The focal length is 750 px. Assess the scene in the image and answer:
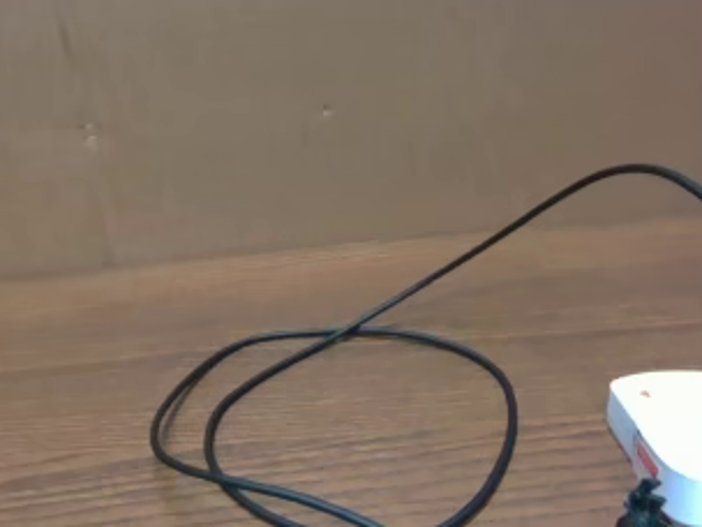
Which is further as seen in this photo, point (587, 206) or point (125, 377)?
point (587, 206)

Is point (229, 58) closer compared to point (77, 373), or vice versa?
point (77, 373)

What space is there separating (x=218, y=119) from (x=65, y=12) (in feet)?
0.464

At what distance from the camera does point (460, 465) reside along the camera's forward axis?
14.96 inches

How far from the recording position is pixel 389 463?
0.384 metres

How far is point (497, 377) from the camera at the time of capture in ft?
1.459

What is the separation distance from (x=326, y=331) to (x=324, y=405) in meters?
0.080

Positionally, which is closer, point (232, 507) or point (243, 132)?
point (232, 507)

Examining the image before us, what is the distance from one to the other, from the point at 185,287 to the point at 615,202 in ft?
1.149

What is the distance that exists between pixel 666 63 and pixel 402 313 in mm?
279

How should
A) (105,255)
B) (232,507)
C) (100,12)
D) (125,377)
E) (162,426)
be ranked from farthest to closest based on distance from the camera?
1. (105,255)
2. (100,12)
3. (125,377)
4. (162,426)
5. (232,507)

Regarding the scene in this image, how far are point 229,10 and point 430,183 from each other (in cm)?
20.9

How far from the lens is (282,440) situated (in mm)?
405

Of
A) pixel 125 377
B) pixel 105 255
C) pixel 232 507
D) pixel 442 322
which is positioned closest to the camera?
pixel 232 507

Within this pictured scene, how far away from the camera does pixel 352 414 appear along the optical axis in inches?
16.62

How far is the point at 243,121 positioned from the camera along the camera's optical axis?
0.592 m

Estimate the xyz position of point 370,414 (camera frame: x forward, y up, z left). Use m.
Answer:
(0.421, -0.084, -0.010)

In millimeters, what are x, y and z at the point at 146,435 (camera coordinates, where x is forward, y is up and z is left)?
(413, -98, 116)

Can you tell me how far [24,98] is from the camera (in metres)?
0.573

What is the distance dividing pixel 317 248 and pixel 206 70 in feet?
0.560

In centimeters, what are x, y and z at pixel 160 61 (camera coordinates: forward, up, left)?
(56.9, 15.7, 14.8)

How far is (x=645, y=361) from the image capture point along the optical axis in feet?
1.496

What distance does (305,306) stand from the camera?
543 millimetres
